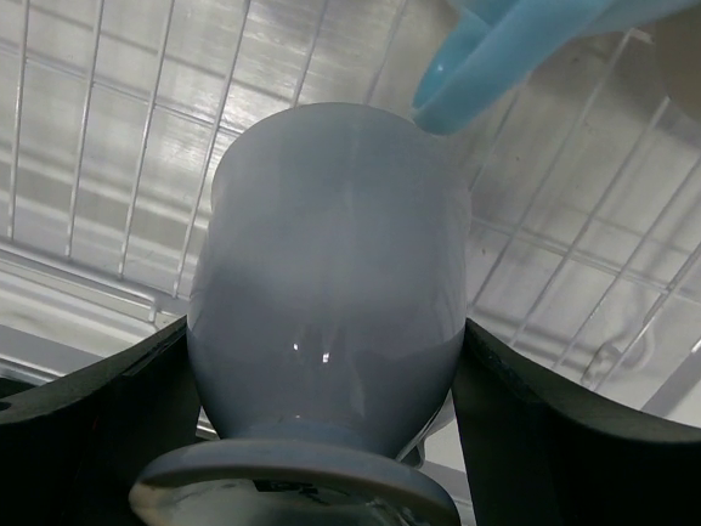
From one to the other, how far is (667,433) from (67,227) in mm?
285

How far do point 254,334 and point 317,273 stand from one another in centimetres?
1.8

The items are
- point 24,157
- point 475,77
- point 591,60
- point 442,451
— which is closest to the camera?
point 475,77

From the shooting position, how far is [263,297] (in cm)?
9.9

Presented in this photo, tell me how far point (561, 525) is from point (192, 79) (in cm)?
22.7

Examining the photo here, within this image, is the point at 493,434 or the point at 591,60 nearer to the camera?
the point at 493,434

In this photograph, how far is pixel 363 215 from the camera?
0.106 meters

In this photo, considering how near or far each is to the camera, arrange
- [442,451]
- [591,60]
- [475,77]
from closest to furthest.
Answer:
1. [475,77]
2. [591,60]
3. [442,451]

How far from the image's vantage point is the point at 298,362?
3.73 inches

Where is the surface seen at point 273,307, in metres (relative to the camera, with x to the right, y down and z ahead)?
(-0.016, 0.009, 0.098)

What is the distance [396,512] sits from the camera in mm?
85

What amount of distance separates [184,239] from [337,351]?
19.2 centimetres

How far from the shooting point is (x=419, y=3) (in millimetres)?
207

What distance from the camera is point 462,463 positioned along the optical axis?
1.048 ft

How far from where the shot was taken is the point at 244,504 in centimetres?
9.4

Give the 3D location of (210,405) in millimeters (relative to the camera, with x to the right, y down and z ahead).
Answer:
(-30, 31, 102)

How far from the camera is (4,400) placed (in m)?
0.082

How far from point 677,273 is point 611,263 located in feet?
0.119

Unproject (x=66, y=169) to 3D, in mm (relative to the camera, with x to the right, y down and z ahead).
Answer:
(-150, -49, 248)

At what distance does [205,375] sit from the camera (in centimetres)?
10.3

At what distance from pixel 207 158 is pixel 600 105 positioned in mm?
190

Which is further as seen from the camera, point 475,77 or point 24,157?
point 24,157

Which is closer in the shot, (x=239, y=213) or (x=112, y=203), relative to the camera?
(x=239, y=213)
